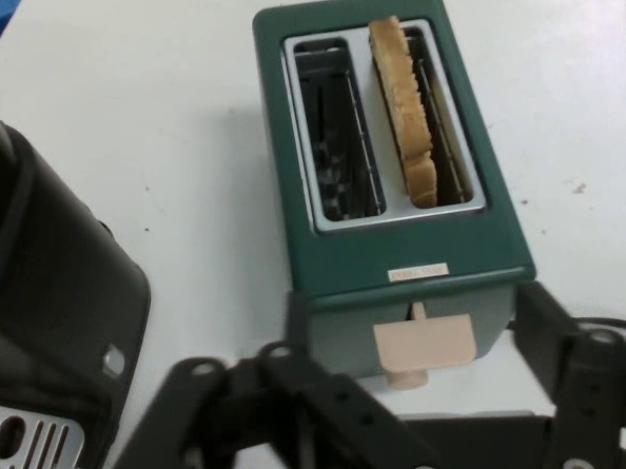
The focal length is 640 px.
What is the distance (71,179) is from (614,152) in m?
0.458

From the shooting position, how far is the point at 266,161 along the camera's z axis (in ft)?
1.793

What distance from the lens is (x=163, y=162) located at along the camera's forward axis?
550mm

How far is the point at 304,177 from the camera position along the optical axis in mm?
355

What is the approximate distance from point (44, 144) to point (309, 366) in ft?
1.642

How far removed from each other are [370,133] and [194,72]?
0.287m

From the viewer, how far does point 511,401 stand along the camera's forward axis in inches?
17.46

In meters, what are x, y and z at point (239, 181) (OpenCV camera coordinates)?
(-0.062, -0.045, 0.538)

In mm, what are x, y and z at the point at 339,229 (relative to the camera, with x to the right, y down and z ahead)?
(14, -3, 334)

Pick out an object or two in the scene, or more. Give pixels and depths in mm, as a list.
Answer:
- bread [402,102]: 319 mm
- coffee machine [43,303]: 336 mm
- toaster [412,254]: 326 mm

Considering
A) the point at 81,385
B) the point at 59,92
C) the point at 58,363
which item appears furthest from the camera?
the point at 59,92

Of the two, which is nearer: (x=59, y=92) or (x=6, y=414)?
(x=6, y=414)

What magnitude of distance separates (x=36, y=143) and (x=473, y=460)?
21.41 inches

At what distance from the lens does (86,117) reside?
1.889 feet

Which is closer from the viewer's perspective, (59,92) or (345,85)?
(345,85)

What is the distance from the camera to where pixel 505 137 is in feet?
1.813

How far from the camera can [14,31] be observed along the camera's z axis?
0.630 meters

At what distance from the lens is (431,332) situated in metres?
0.316
